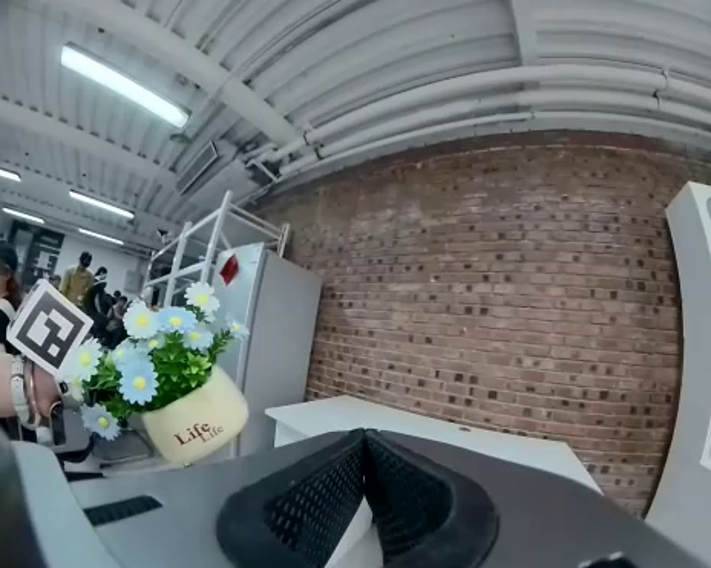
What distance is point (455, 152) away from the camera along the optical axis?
1428 mm

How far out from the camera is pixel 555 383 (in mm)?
790

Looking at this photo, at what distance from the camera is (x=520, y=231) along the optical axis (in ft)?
3.536

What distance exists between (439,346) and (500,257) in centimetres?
57.6

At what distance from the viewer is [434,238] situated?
1.341 meters

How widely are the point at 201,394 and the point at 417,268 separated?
4.205 ft

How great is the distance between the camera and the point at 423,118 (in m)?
1.328

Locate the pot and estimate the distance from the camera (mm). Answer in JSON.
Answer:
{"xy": [192, 420], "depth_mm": 182}

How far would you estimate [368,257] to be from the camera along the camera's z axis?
61.56 inches

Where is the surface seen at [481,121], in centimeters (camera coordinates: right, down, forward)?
(75.7, -103.8, 121.4)

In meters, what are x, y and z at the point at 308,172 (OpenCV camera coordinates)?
(-0.464, -1.117, 2.239)

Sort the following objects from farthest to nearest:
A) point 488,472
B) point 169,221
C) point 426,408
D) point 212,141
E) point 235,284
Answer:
point 169,221 → point 212,141 → point 235,284 → point 426,408 → point 488,472

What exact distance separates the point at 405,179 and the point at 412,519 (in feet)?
5.784

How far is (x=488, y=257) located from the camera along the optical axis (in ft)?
3.740

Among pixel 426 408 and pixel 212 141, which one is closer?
pixel 426 408

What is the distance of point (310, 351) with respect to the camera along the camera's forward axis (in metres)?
1.527

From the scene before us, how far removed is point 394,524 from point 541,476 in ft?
0.200

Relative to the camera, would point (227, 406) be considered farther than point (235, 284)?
No
